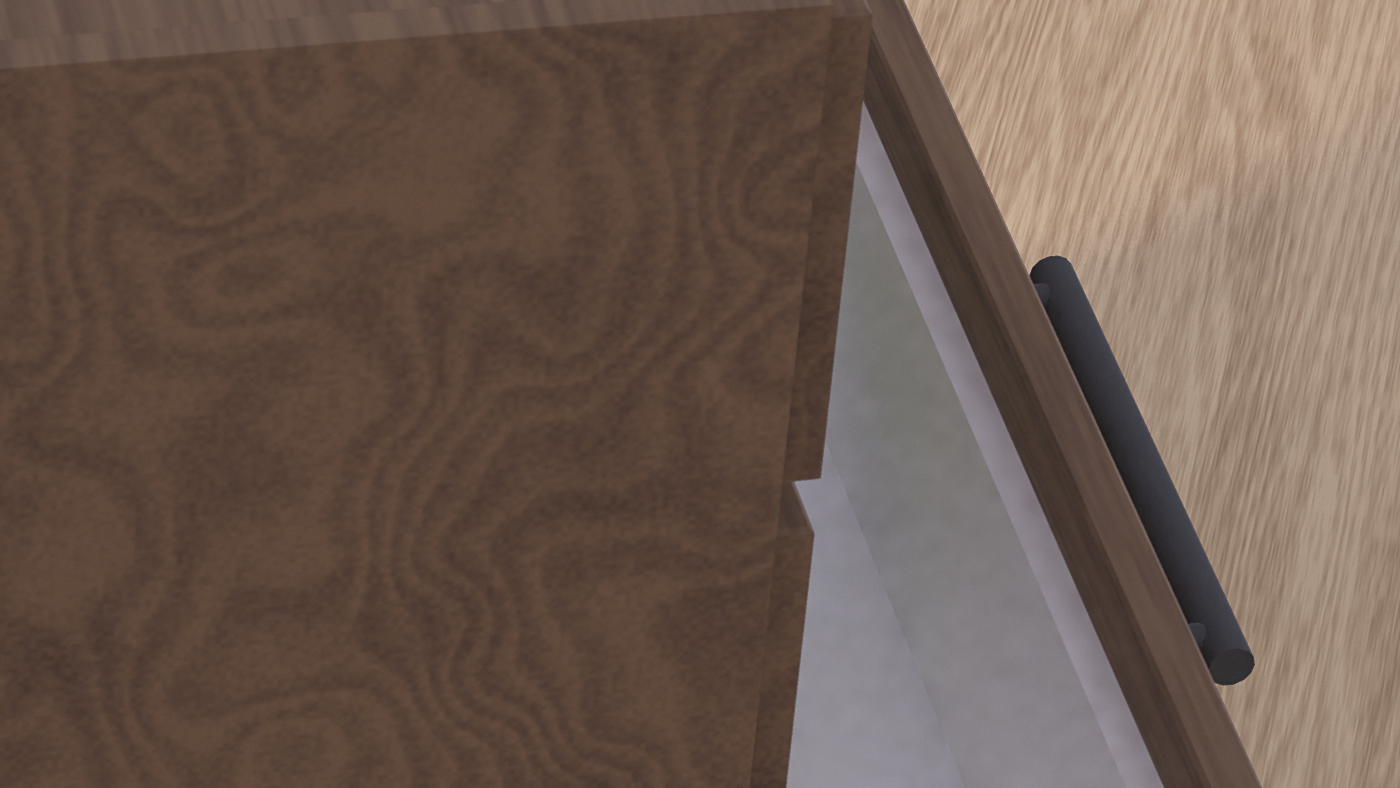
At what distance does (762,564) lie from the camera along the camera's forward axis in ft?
3.945

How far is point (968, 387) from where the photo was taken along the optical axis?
1481 millimetres

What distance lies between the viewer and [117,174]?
1111 mm

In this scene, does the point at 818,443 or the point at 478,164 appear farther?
the point at 818,443

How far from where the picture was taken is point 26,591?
116.4cm

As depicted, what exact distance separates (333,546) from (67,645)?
5.1cm

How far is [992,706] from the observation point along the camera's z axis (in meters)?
1.473

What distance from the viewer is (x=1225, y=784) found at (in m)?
1.349

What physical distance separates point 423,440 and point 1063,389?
315 mm

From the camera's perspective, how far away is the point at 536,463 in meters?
1.174

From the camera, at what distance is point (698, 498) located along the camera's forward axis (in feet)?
3.900

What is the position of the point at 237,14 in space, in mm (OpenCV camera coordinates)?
(-79, -65, 1110)

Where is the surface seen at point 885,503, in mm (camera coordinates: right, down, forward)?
(44, 26, 1549)

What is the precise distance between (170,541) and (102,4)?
0.108m

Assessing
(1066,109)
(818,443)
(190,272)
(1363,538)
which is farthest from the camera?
(1066,109)

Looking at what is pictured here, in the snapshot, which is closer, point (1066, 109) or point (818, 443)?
point (818, 443)

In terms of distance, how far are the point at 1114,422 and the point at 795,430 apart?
0.331m

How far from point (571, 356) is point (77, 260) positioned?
0.095 metres

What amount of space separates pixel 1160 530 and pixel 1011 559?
58 millimetres

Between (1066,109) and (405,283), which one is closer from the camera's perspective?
(405,283)

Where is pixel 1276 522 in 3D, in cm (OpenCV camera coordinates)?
(17.6, 3.9, 198.5)

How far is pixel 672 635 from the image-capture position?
1.208 metres

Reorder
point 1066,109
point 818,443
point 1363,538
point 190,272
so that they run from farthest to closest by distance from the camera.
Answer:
1. point 1066,109
2. point 1363,538
3. point 818,443
4. point 190,272
